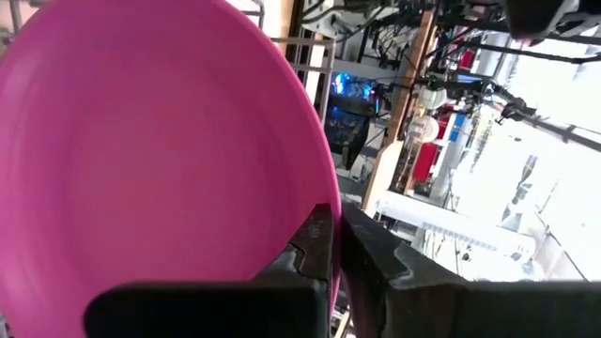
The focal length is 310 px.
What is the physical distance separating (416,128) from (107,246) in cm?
240.5

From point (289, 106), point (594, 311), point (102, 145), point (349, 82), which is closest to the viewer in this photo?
point (594, 311)

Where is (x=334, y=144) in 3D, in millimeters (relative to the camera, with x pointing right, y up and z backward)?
(303, 201, -2472)

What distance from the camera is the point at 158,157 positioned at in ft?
0.458

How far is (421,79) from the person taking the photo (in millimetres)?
1876

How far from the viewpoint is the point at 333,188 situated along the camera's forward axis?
0.104 m

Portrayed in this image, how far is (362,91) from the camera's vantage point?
265.8cm

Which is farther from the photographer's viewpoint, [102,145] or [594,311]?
[102,145]

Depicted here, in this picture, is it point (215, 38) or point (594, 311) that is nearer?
point (594, 311)

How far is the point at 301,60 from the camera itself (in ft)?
1.918

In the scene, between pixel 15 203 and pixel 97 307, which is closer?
pixel 97 307

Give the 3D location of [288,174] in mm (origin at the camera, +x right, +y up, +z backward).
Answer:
(-4, -2, -123)

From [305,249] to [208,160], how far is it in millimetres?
82

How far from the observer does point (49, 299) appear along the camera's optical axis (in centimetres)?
13.4

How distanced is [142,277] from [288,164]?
0.093 meters

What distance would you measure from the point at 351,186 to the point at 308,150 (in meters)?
2.163

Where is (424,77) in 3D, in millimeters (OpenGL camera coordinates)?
(800, 574, -1896)

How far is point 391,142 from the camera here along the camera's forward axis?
6.552ft

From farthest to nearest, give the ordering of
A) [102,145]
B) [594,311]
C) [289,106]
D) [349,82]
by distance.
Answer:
[349,82]
[102,145]
[289,106]
[594,311]

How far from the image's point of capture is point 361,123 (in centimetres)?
259.7

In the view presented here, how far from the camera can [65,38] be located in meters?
0.118

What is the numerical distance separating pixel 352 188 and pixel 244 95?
2.165 m

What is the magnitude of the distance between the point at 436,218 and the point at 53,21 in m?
2.096
